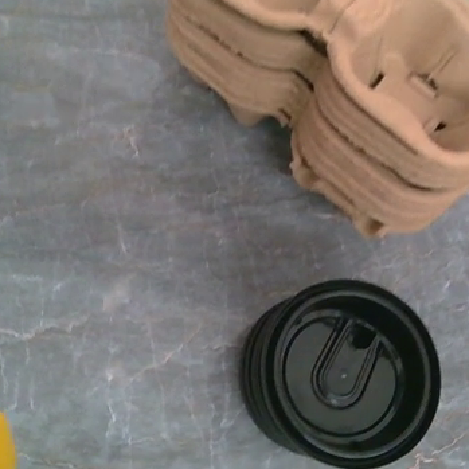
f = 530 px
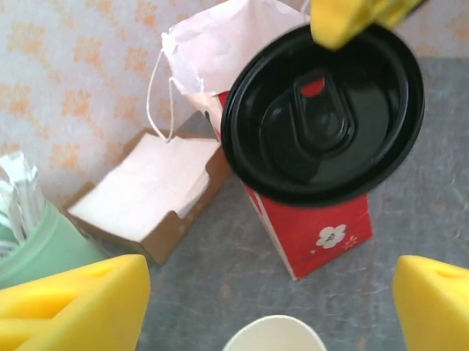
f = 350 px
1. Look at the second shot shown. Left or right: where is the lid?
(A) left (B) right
B
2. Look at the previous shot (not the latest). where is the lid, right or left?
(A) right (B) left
A
